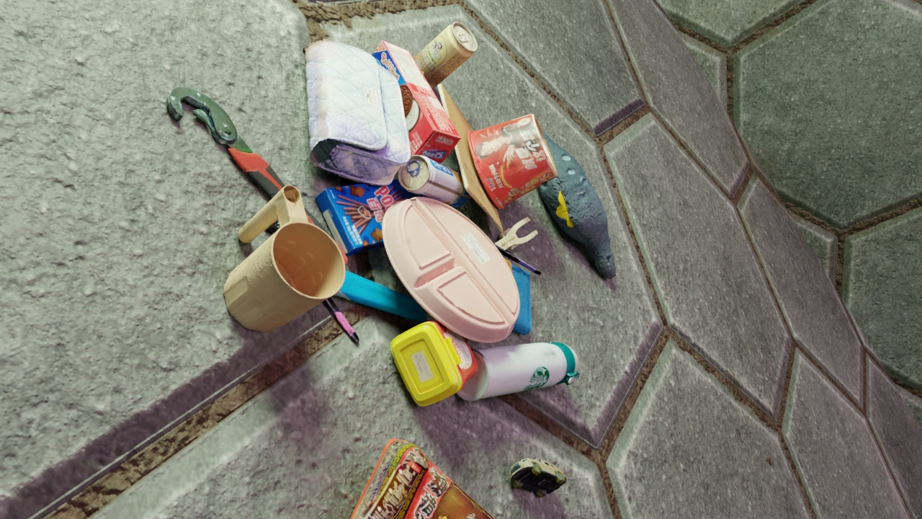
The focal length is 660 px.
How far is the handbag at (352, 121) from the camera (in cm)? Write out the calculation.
Opposite edges: (357, 48), (357, 182)
Real span across the line of sight ≈ 17.8 cm
Span in the image = 182 - 48 = 134 px
Distance = focal length × real span / span in the image = 660 × 17.8 / 134 = 87.7 cm
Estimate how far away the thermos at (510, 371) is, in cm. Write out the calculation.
Opposite edges: (457, 392), (578, 372)
Real span across the line of sight ≈ 17.1 cm
Span in the image = √((578 - 457)² + (392 - 372)²) = 123 px
Distance = focal length × real span / span in the image = 660 × 17.1 / 123 = 91.8 cm
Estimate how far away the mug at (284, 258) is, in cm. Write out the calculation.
Opposite edges: (228, 313), (331, 238)
Real span across the line of sight ≈ 13.1 cm
Span in the image = √((331 - 228)² + (313 - 238)²) = 127 px
Distance = focal length × real span / span in the image = 660 × 13.1 / 127 = 68.1 cm
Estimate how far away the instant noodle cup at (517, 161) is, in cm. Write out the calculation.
Opposite edges: (475, 130), (502, 208)
Real span across the line of sight ≈ 13.3 cm
Span in the image = √((502 - 475)² + (208 - 130)²) = 83 px
Distance = focal length × real span / span in the image = 660 × 13.3 / 83 = 105.8 cm
